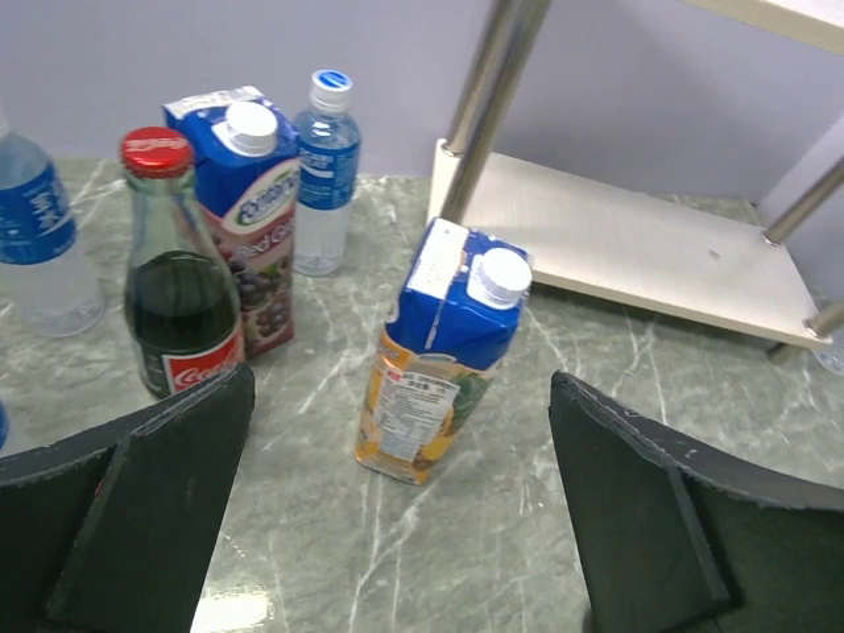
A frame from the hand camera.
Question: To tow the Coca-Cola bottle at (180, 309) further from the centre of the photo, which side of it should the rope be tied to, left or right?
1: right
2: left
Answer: 2

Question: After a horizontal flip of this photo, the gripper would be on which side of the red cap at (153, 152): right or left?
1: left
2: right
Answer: 1

